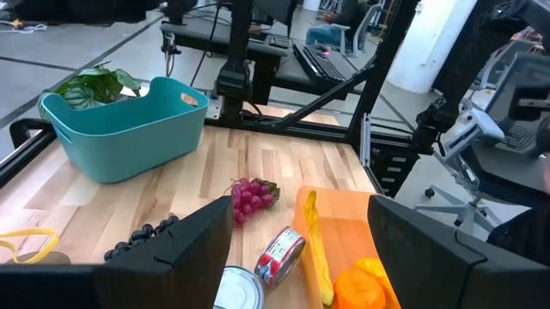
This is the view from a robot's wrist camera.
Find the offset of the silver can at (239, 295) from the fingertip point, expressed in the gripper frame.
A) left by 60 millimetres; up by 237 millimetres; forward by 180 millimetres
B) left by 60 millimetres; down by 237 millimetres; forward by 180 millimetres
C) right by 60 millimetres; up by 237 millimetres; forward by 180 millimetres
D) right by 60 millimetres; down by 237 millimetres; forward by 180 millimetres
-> B
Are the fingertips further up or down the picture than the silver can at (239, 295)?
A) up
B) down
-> A
